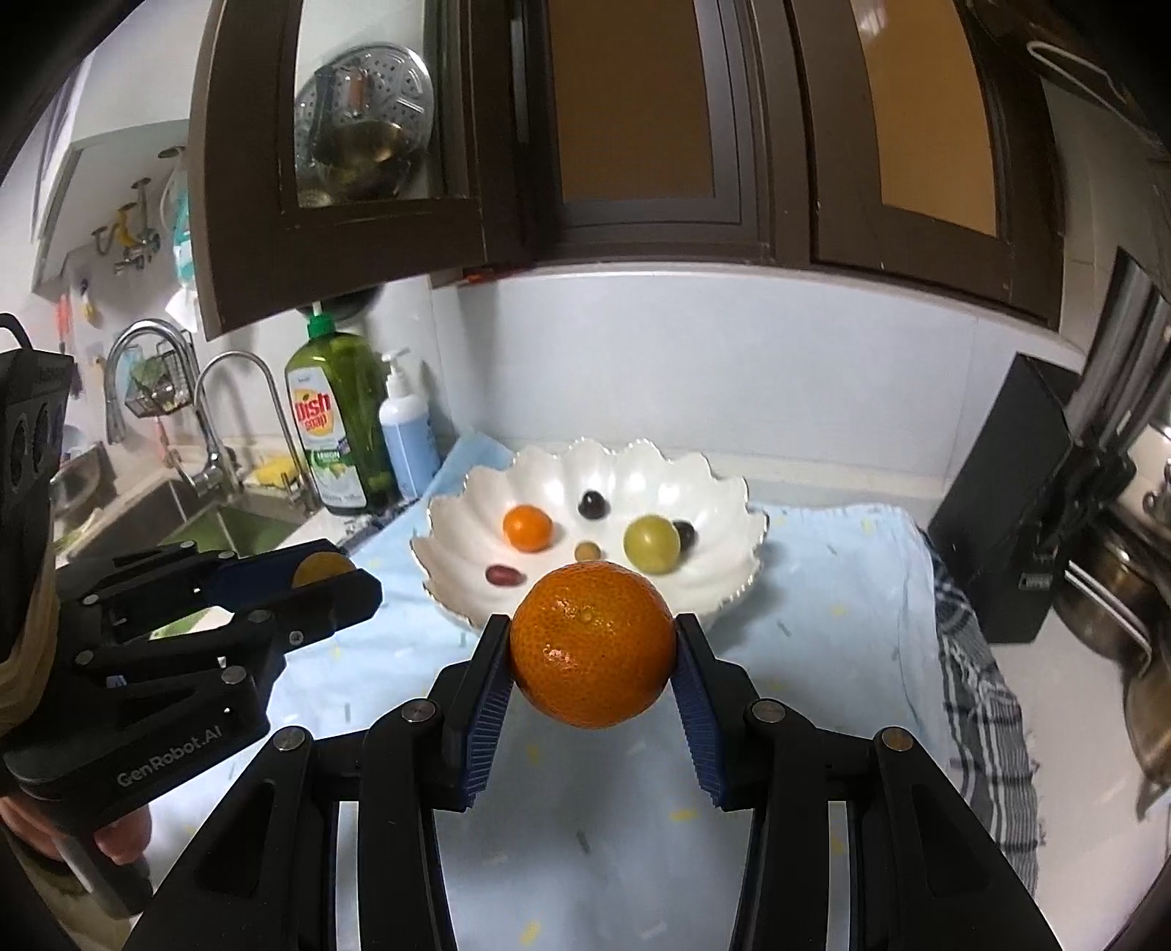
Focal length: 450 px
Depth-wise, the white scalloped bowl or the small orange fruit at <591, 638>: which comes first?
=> the small orange fruit
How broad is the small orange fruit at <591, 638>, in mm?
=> around 40 mm
